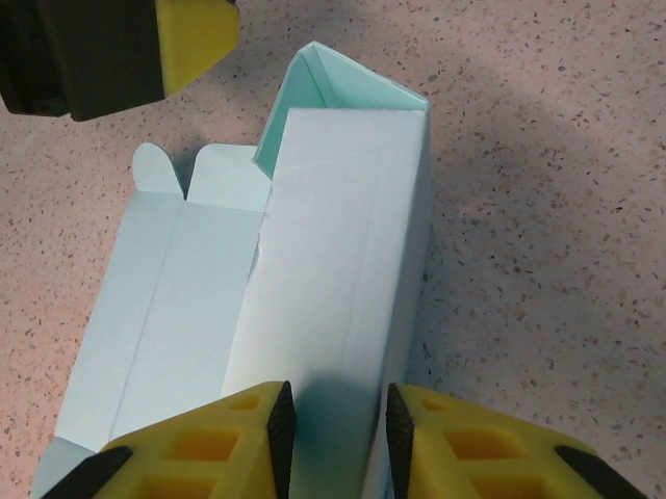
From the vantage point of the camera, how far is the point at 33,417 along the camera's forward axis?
0.24 m

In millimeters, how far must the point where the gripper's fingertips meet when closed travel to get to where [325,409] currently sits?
4

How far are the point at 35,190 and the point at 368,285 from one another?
29.8cm

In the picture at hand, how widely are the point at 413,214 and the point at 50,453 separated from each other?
0.25 metres

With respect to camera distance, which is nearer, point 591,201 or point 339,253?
point 339,253

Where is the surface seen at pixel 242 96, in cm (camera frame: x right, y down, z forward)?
(-5.8, -10.0, 25.6)

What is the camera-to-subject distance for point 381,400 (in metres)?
0.09

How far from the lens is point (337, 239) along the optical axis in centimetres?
10.2

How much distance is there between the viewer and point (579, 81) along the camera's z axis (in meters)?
0.20

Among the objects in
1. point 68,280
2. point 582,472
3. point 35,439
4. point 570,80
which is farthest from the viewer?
point 68,280

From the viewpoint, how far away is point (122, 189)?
26.5cm

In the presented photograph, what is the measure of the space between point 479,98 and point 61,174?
0.918 ft

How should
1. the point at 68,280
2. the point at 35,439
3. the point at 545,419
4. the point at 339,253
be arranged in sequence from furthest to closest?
the point at 68,280, the point at 35,439, the point at 545,419, the point at 339,253

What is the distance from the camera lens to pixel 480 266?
18.7 centimetres

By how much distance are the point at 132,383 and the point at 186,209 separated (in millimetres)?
99

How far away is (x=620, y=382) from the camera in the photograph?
0.525ft

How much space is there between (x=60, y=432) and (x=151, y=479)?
213 millimetres

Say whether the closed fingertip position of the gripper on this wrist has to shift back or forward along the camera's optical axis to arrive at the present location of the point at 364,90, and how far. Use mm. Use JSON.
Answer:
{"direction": "forward", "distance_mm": 28}

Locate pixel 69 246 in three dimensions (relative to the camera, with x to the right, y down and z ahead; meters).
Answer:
(-0.174, -0.004, 0.265)

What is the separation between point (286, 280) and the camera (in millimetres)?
102

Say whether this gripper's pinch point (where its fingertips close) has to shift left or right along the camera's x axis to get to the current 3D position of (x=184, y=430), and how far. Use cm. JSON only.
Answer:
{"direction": "left", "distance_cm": 2.7}

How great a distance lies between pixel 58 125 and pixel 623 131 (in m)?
0.36

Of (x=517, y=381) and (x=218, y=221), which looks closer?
(x=517, y=381)

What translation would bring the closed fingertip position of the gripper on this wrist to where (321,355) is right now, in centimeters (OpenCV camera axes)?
(-0.5, -1.1, 0.4)

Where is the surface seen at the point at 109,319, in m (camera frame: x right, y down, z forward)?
(-0.127, 0.037, 0.229)

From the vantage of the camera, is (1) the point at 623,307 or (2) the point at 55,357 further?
(2) the point at 55,357

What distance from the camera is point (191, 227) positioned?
0.23m
